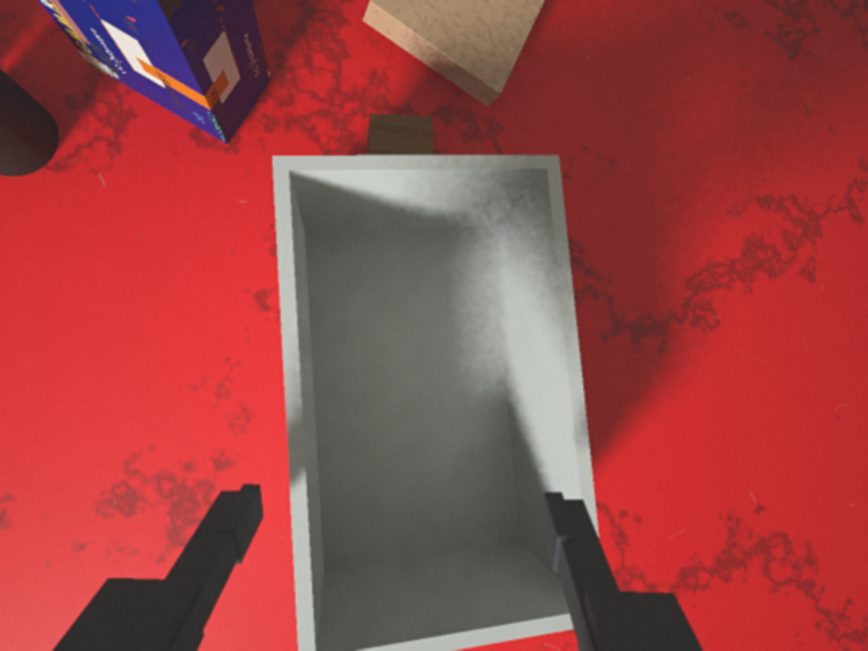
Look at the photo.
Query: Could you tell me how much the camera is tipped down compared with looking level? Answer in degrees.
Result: Approx. 78 deg.
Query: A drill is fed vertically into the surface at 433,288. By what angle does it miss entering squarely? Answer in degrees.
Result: Approx. 0 deg.
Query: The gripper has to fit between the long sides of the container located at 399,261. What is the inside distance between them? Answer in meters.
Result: Approx. 0.096 m.
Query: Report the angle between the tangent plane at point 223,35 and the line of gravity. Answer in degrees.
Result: Approx. 0 deg.
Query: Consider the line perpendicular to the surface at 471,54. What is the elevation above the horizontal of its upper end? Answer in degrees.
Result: Approx. 79 deg.
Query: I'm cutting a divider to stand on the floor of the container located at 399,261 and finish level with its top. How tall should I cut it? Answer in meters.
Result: Approx. 0.076 m.
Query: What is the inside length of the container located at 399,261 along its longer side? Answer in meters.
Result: Approx. 0.162 m.
